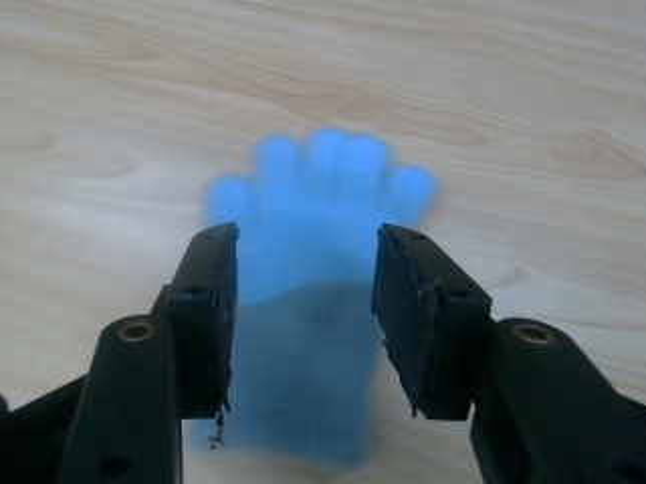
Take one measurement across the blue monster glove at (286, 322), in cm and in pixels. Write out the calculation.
Physical size ≈ 13.0 cm
Edge pixels: (254, 447), (336, 129)
Apparent size = sqrt((336 - 254)^2 + (447 - 129)^2) = 328 px
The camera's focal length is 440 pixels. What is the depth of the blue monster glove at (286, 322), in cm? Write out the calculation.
Depth = focal length * physical size / apparent size = 440 * 13.0 / 328 = 17.4 cm
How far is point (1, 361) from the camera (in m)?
0.164
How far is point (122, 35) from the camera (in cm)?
22.7
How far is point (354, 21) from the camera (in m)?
0.224
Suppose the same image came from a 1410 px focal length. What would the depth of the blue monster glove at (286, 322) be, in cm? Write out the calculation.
Depth = focal length * physical size / apparent size = 1410 * 13.0 / 328 = 55.9 cm
